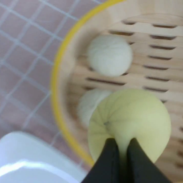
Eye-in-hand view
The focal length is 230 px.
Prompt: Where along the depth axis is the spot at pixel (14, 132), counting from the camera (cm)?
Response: 34.5 centimetres.

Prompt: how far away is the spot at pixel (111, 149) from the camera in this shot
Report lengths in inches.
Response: 3.9 inches.

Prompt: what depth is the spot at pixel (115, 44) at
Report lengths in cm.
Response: 25.9 centimetres.

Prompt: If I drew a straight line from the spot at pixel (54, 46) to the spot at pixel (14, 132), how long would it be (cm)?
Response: 13.9 centimetres.

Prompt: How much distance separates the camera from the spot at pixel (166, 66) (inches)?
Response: 10.5 inches.

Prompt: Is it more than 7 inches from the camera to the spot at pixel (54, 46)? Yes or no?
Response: Yes.

